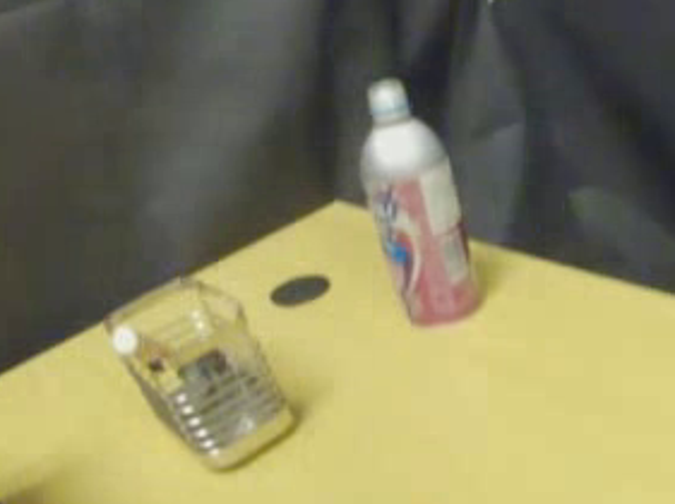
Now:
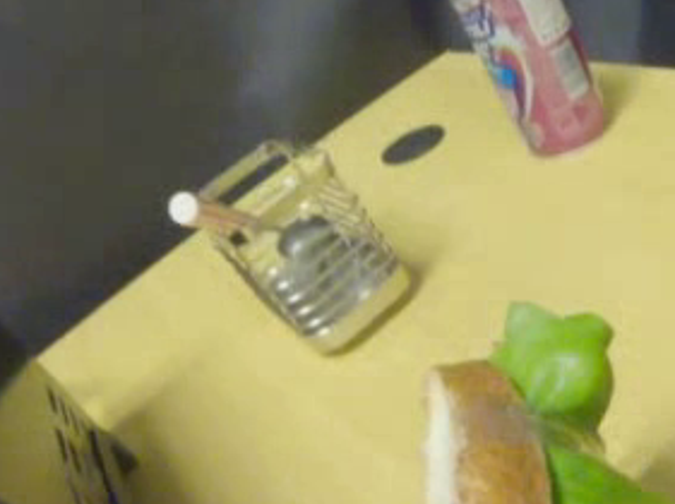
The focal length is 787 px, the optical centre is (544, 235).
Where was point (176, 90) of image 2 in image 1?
[87, 196]
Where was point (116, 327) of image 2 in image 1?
[11, 409]
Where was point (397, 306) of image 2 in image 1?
[279, 439]
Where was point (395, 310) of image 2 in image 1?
[276, 443]
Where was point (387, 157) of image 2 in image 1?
[276, 298]
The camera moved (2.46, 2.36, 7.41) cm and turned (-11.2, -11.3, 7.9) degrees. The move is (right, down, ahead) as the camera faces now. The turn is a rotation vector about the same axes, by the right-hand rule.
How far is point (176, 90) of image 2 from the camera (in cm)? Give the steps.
Same point in image 1: (87, 196)
Lens distortion: too large to triangulate
Estimated depth ≈ 66.6 cm
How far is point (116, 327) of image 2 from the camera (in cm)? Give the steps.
Same point in image 1: (11, 409)
Lens distortion: too large to triangulate
Estimated depth ≈ 54.7 cm
